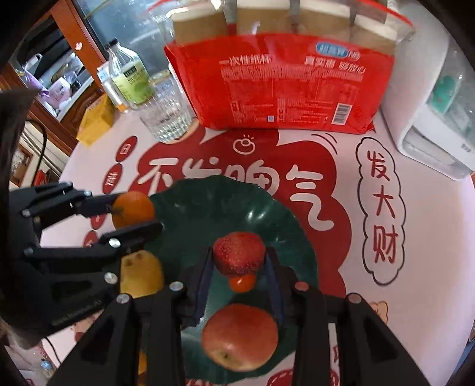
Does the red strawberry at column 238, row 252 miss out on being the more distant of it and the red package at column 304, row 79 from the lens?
Yes.

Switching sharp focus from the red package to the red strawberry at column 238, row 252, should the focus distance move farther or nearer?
Nearer.

